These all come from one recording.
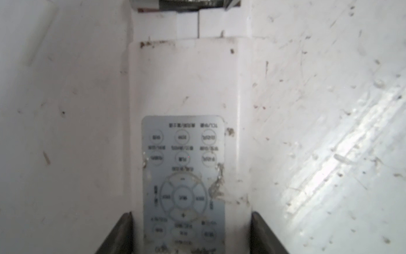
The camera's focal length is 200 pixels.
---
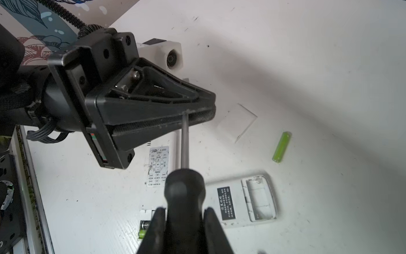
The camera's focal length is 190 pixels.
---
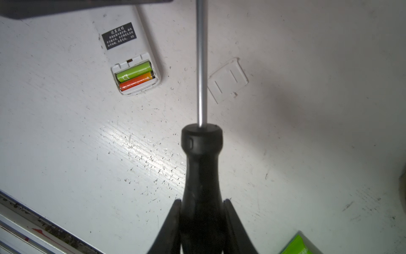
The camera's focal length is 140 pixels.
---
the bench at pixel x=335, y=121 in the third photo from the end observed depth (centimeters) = 8.9
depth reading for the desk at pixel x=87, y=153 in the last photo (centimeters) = 19.7
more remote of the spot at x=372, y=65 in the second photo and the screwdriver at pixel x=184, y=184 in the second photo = spot at x=372, y=65 in the second photo
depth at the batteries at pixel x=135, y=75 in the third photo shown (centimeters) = 17.1
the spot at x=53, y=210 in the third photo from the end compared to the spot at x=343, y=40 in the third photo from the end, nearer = spot at x=343, y=40 in the third photo from the end
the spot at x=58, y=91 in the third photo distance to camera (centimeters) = 18.7
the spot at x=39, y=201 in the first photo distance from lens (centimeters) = 11.7
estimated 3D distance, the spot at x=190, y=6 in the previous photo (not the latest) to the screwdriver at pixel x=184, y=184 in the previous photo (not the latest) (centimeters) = 51.1
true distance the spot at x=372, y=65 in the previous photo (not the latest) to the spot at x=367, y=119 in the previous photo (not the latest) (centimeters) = 9.1
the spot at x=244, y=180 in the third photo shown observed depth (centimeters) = 20.1
